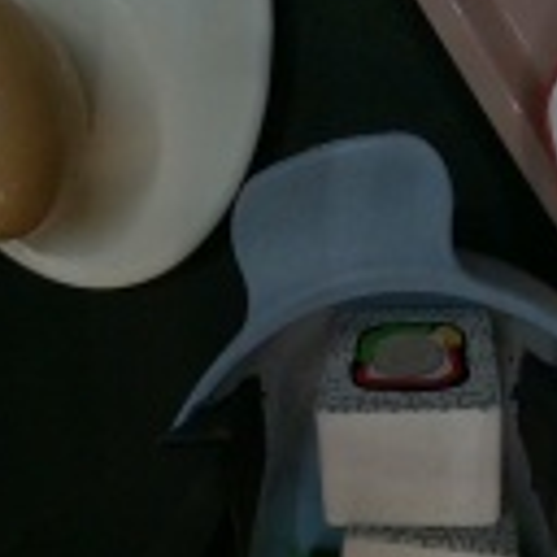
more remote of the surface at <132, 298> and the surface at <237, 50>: surface at <132, 298>
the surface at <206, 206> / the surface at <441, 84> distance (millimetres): 65
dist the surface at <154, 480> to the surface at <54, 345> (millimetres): 128
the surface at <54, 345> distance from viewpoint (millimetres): 220
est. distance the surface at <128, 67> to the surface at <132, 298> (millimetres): 51
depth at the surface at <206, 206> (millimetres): 184
